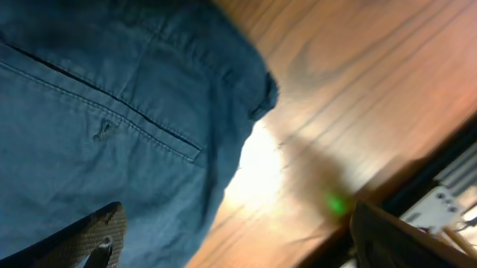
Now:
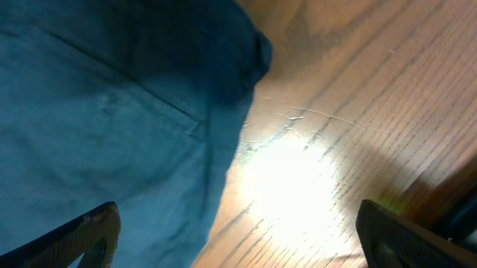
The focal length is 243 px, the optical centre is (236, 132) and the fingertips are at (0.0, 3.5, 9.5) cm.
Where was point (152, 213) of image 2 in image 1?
[147, 230]
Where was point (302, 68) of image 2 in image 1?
[297, 102]
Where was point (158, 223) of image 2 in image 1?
[153, 237]
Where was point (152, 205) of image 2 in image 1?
[148, 225]
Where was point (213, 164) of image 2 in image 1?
[215, 189]
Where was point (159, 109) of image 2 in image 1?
[161, 138]
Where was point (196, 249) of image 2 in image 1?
[190, 255]
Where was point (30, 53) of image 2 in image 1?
out of view
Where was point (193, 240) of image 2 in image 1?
[187, 248]
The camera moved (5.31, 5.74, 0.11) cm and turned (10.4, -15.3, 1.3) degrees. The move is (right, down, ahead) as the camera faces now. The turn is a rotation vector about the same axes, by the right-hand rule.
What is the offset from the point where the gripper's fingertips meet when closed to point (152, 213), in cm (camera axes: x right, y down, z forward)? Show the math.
Same point in image 1: (147, 230)
Lens distortion: small
With the camera's turn undone = (147, 230) rotated by (-10.4, 15.3, -1.3) degrees = (214, 279)
Disparity in y = 279 − 213 = 66 px
Pixels from centre = 279 − 132 = 147 px
Depth = (focal length × move down − pixels from centre × move ahead) / disparity = (243 × 5.74 − 147 × 0.11) / 66 = (1394.82 − 16.17) / 66 = 1378.65 / 66 = 20.9 cm
Right of the camera = (x − centre x) × depth / focal length = (152 − 236) × 20.9 / 243 = -7.2 cm
Down from the camera = (y − centre y) × depth / focal length = (213 − 132) × 20.9 / 243 = 7.0 cm
From the fingertips = (right, down, depth) − fingertips = (-7.2, 7.0, 20.9) − (0.0, 3.5, 9.5) = (-7.2, 3.5, 11.4) cm
Between the fingers? no
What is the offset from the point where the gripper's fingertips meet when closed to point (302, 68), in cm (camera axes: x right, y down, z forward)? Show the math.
Same point in image 1: (297, 102)
Lens distortion: small
With the camera's turn undone = (297, 102) rotated by (-10.4, 15.3, -1.3) degrees = (372, 143)
Disparity in y = 143 − 68 = 75 px
Pixels from centre = 143 − 132 = 11 px
Depth = (focal length × move down − pixels from centre × move ahead) / disparity = (243 × 5.74 − 11 × 0.11) / 75 = (1394.82 − 1.21) / 75 = 1393.61 / 75 = 18.6 cm
Right of the camera = (x − centre x) × depth / focal length = (302 − 236) × 18.6 / 243 = 5.1 cm
Down from the camera = (y − centre y) × depth / focal length = (68 − 132) × 18.6 / 243 = -4.9 cm
From the fingertips = (right, down, depth) − fingertips = (5.1, -4.9, 18.6) − (0.0, 3.5, 9.5) = (5.1, -8.4, 9.1) cm
Between the fingers? no
